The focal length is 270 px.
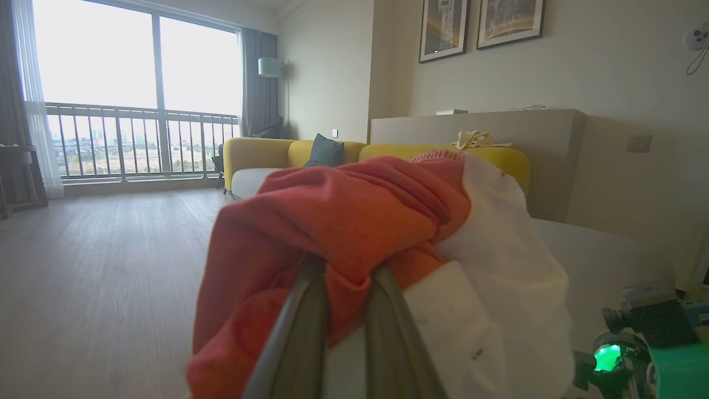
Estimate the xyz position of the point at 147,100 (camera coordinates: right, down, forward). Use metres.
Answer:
(-2.298, -1.029, 2.994)

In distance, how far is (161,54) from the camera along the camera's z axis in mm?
3010

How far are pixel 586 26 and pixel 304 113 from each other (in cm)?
263.2

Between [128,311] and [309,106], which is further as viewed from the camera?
[309,106]

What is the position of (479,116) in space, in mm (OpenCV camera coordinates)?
(778, -461, 1653)

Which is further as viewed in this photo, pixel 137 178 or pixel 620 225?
pixel 137 178

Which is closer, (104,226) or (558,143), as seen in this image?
(558,143)

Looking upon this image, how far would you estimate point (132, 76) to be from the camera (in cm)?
287.1

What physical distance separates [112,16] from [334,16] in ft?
7.56

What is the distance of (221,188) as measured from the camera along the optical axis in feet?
11.02

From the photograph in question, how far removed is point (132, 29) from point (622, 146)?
4299 mm

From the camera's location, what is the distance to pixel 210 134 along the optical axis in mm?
3458

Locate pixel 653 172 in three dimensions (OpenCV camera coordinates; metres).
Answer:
(1.462, -0.095, 1.244)

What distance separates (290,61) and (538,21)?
2.76 metres

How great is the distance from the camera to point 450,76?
2100 millimetres

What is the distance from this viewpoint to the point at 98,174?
281.9 cm

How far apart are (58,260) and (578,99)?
295.1cm

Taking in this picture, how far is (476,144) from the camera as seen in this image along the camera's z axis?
4.951ft

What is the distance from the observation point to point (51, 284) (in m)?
1.15

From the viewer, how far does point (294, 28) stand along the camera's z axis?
335.7 centimetres

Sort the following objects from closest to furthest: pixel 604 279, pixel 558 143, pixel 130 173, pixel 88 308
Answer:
pixel 604 279 < pixel 88 308 < pixel 558 143 < pixel 130 173

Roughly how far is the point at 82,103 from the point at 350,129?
2732mm

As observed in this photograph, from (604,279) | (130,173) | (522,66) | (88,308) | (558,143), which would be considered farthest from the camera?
(130,173)
